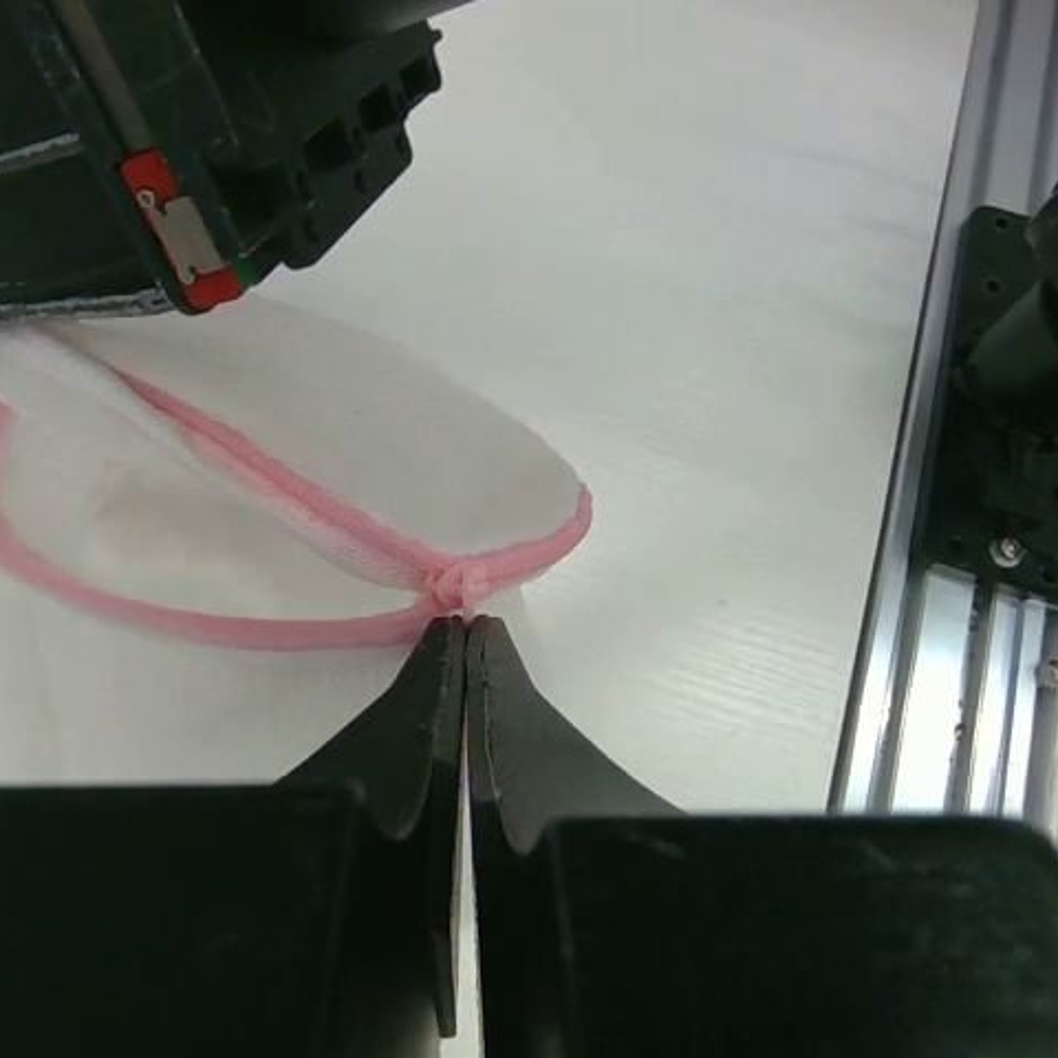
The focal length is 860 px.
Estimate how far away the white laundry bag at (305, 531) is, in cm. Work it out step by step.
Physical size ≈ 24.0 cm
Edges: (3, 567), (590, 499)
Apparent size = √((590 - 3)² + (567 - 499)²) = 591 px
Depth = focal length · physical size / apparent size = 860 · 24.0 / 591 = 34.9 cm
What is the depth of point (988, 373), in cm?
37.3
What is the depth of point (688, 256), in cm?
41.8
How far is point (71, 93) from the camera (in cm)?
10.9
